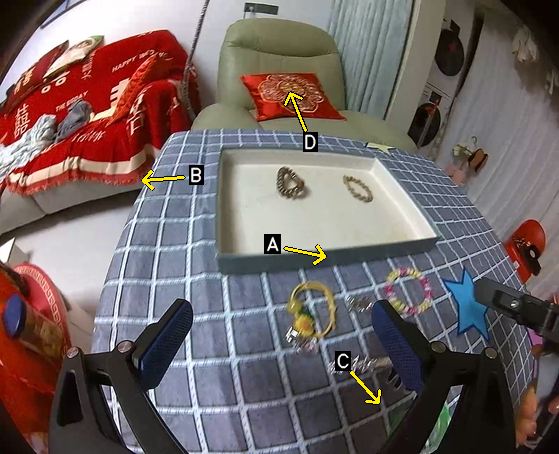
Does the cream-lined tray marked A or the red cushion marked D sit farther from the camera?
The red cushion

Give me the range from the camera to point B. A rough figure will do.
0.76 meters

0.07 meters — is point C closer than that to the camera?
No

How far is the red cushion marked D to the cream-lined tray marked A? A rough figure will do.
0.91 meters

